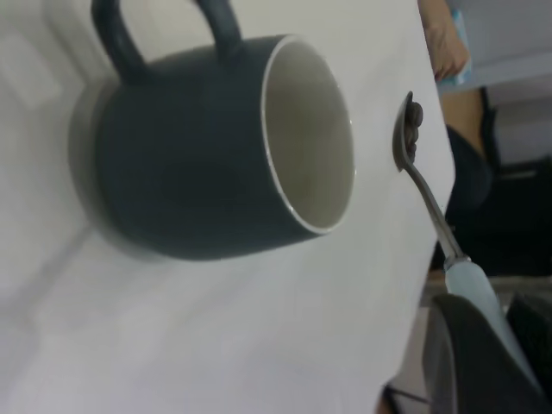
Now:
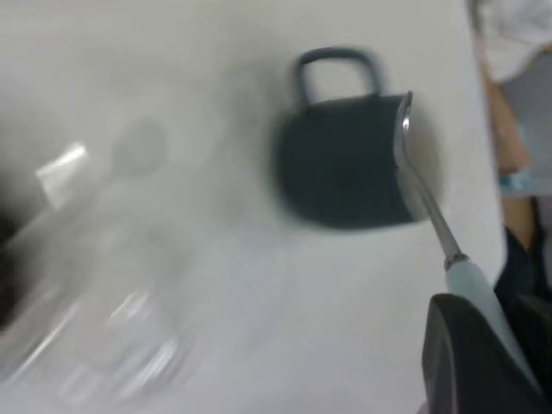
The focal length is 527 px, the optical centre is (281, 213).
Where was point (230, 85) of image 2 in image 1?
out of view
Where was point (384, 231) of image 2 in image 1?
hidden
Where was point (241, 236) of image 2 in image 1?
[46, 302]
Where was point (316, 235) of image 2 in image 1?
hidden
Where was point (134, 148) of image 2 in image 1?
out of view
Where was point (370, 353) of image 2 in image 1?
[298, 360]
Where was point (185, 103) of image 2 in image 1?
out of view
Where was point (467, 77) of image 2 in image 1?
out of view
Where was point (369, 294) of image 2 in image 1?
[287, 289]
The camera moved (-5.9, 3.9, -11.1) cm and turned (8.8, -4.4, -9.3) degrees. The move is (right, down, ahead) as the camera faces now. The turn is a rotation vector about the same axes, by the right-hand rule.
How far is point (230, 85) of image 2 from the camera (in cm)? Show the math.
Match in image 1: out of view, so can't triangulate
Depth ≈ 32.2 cm
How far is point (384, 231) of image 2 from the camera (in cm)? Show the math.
Match in image 1: hidden, so can't triangulate
Depth ≈ 49.2 cm
